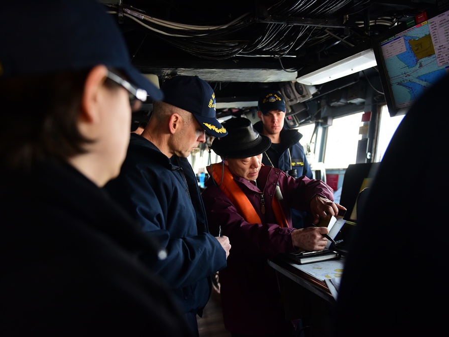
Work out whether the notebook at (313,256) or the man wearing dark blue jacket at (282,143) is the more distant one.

the man wearing dark blue jacket

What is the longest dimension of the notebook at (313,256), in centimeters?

23.6 cm

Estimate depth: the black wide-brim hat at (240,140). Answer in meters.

2.152 m

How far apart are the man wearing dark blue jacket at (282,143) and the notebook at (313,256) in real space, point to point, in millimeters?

1151 mm

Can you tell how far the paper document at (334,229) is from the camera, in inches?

77.0 in

